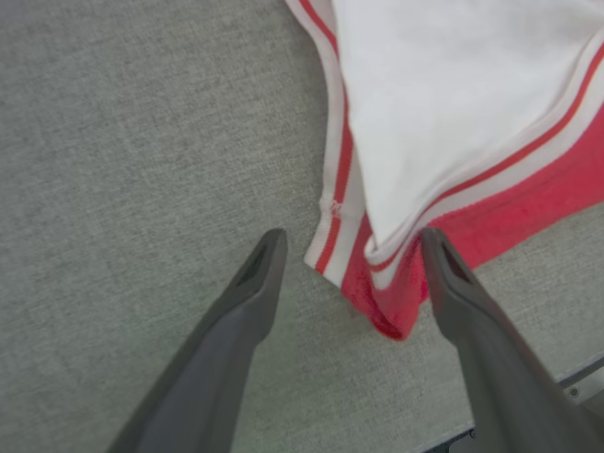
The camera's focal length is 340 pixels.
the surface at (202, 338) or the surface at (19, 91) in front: The surface at (202, 338).
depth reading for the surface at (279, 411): 126 mm.
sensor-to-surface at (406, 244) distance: 110 mm.
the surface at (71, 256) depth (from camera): 117 mm.
